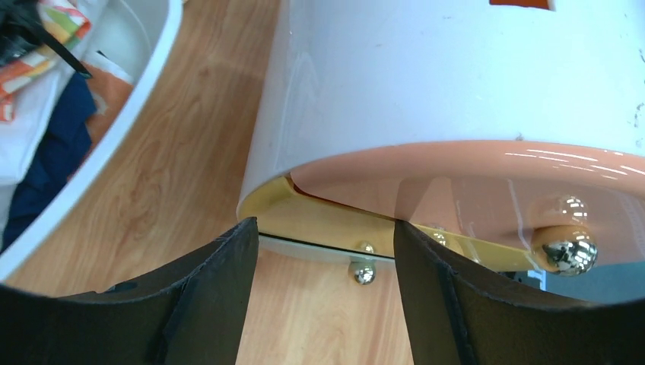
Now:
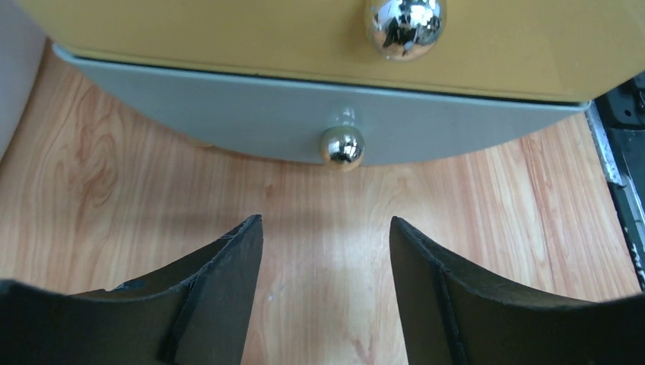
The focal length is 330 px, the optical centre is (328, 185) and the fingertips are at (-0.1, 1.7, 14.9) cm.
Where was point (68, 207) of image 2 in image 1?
[115, 234]
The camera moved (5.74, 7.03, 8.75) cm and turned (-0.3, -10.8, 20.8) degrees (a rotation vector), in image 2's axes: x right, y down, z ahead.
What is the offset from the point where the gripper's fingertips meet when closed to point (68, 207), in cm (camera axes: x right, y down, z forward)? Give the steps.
Match in image 1: (115, 234)
Lens distortion: small
Without the rotation = (115, 234) rotated by (0.3, 10.8, -20.8) degrees = (221, 284)
Disparity in x = 221 - 68 = 153 px
Pixels from centre = 221 - 328 = -107 px
Depth = (focal length * move right - pixels from centre * move ahead) / disparity = (330 * 5.74 - (-107) * 8.75) / 153 = (1894.2 - (-936.25)) / 153 = 2830.45 / 153 = 18.5 cm
Right of the camera ~ -14.8 cm
Down from the camera ~ 1.2 cm
From the fingertips = (right, down, depth) - fingertips = (-14.8, 1.2, 18.5) - (-0.1, 1.7, 14.9) = (-14.7, -0.5, 3.6) cm
If I closed now, would that point be between the fingertips? no
